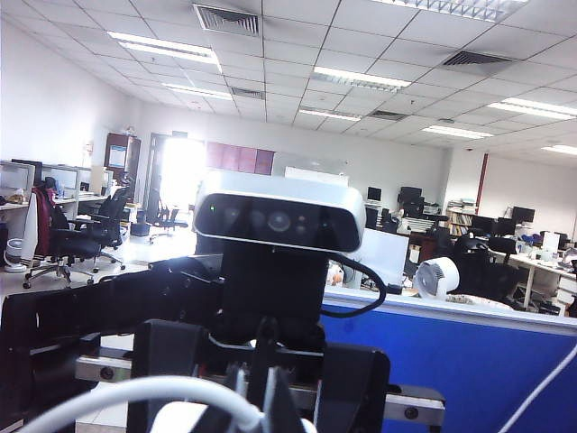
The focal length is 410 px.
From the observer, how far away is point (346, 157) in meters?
7.157

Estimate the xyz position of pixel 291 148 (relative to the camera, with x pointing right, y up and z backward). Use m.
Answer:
(-0.035, 1.168, -7.160)

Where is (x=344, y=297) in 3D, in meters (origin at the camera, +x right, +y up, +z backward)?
(0.076, -0.123, -0.612)

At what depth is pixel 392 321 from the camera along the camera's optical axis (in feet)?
2.055

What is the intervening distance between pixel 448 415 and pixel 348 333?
8.14 inches

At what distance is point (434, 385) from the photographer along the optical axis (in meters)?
0.637

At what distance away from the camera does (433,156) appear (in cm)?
719.1

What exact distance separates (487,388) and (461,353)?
72mm

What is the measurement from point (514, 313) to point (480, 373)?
0.108 metres

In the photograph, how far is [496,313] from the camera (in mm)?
640

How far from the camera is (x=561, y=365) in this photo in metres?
0.639

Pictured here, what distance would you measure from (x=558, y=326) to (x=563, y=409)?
0.138 meters

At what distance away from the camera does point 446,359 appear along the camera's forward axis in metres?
0.635

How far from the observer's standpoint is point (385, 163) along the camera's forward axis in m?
7.176

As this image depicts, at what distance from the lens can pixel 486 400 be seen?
2.109 ft

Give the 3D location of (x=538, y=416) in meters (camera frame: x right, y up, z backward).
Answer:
(0.388, -0.319, -0.649)
